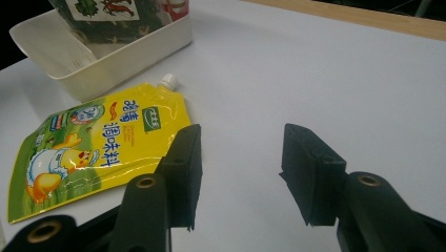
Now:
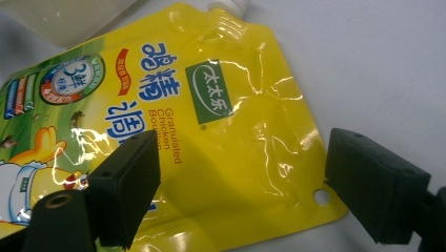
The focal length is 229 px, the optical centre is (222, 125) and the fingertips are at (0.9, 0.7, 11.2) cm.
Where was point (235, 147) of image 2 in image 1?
[159, 140]
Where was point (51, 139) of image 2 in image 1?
[74, 137]
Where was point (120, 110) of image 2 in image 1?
[109, 126]
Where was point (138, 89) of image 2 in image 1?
[119, 117]
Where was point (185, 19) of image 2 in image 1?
[146, 90]
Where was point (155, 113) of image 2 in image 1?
[125, 127]
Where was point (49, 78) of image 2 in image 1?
[76, 114]
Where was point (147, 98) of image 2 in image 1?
[123, 121]
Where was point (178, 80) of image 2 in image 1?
[138, 114]
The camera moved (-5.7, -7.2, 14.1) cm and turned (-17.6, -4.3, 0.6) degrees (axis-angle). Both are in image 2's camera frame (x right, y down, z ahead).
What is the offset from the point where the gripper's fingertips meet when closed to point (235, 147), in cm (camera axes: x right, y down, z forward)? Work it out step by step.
Match in image 1: (159, 140)
Lens distortion: small
With the camera's turn undone = (159, 140) rotated by (17.6, 4.3, -0.6) degrees = (176, 69)
Parallax in y = 69 - 147 = -78 px
Pixels from centre = 69 - 125 = -56 px
Depth = (focal length · move down - pixels from centre · move ahead) / parallax = (229 · (-7.2) - (-56) · 14.1) / (-78) = (-1648.8 - (-789.6)) / (-78) = -859.2 / (-78) = 11.0 cm
Right of the camera = (x - centre x) · depth / focal length = (235 - 222) · 11.0 / 229 = 0.6 cm
Down from the camera = (y - centre y) · depth / focal length = (147 - 125) · 11.0 / 229 = 1.1 cm
From the fingertips = (right, down, depth) - fingertips = (0.6, 1.1, 11.0) - (0.9, 0.7, 11.2) = (-0.3, 0.4, -0.2) cm
Between the fingers? yes
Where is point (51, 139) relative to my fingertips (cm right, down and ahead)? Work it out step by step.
Match in image 1: (74, 137)
Lens distortion: small
With the camera's turn undone = (74, 137) rotated by (17.6, 4.3, -0.6) degrees = (93, 68)
Parallax in y = 68 - 139 = -71 px
Pixels from centre = 68 - 125 = -57 px
Depth = (focal length · move down - pixels from centre · move ahead) / parallax = (229 · (-7.2) - (-57) · 14.1) / (-71) = (-1648.8 - (-803.7)) / (-71) = -845.1 / (-71) = 11.9 cm
Right of the camera = (x - centre x) · depth / focal length = (51 - 222) · 11.9 / 229 = -8.9 cm
Down from the camera = (y - centre y) · depth / focal length = (139 - 125) · 11.9 / 229 = 0.7 cm
From the fingertips = (right, down, depth) - fingertips = (-8.9, 0.7, 11.9) - (0.9, 0.7, 11.2) = (-9.8, 0.0, 0.7) cm
Between the fingers? no
